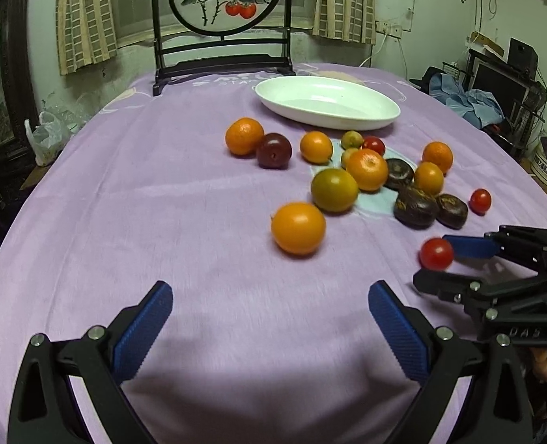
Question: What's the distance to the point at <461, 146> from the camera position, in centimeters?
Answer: The point at <461, 146> sits about 33.4cm away.

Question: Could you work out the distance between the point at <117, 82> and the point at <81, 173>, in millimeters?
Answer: The distance is about 1121mm.

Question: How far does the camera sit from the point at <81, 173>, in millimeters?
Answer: Around 234mm.

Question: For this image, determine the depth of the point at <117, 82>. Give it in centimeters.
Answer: That's 92.3cm.

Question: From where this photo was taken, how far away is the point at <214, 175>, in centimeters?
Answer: I'd say 24.2cm.

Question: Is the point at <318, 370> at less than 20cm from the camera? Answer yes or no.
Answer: yes

